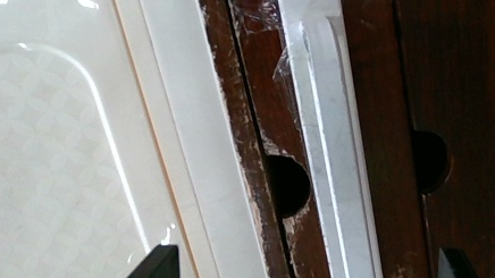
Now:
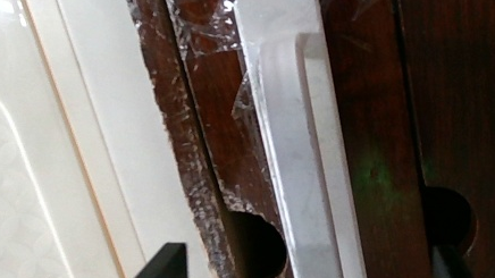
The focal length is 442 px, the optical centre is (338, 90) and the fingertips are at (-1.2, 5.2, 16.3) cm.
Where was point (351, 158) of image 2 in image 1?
[360, 112]
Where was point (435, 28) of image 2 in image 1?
[421, 13]
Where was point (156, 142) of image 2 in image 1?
[210, 103]
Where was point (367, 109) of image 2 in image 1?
[372, 74]
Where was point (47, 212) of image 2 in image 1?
[118, 162]
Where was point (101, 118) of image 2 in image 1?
[167, 85]
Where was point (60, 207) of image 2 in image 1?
[129, 157]
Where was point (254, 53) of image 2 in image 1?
[293, 31]
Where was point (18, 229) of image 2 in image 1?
[93, 177]
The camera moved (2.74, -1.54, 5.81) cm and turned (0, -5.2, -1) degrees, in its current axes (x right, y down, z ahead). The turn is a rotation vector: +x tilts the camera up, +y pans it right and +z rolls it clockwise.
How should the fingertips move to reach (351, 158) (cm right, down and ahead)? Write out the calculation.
Same point in image 1: (360, 112)
Lens distortion: small
Without the rotation = (360, 112) rotated by (0, 5.2, 1) degrees = (400, 113)
Parallax in x = 400 - 351 = 49 px
Pixels from centre = 400 - 338 = 62 px
Depth = (focal length × move right - pixels from centre × move ahead) / parallax = (442 × 2.74 - 62 × 5.81) / 49 = (1211.08 - 360.22) / 49 = 850.86 / 49 = 17.4 cm
Right of the camera = (x - centre x) × depth / focal length = (351 - 338) × 17.4 / 442 = 0.5 cm
Down from the camera = (y - centre y) × depth / focal length = (158 - 90) × 17.4 / 442 = 2.7 cm
Offset = (right, down, depth) - fingertips = (0.5, 2.7, 17.4) - (-1.2, 5.2, 16.3) = (1.7, -2.5, 1.1) cm
Between the fingers? no
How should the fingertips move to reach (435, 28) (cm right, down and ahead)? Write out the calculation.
Same point in image 1: (421, 13)
Lens distortion: small
Without the rotation = (421, 13) rotated by (0, 5.2, 1) degrees = (465, 13)
Parallax in x = 465 - 435 = 30 px
Pixels from centre = 465 - 338 = 127 px
Depth = (focal length × move right - pixels from centre × move ahead) / parallax = (442 × 2.74 - 127 × 5.81) / 30 = (1211.08 - 737.87) / 30 = 473.21 / 30 = 15.8 cm
Right of the camera = (x - centre x) × depth / focal length = (435 - 338) × 15.8 / 442 = 3.5 cm
Down from the camera = (y - centre y) × depth / focal length = (28 - 90) × 15.8 / 442 = -2.2 cm
Offset = (right, down, depth) - fingertips = (3.5, -2.2, 15.8) - (-1.2, 5.2, 16.3) = (4.7, -7.4, -0.5) cm
Between the fingers? no
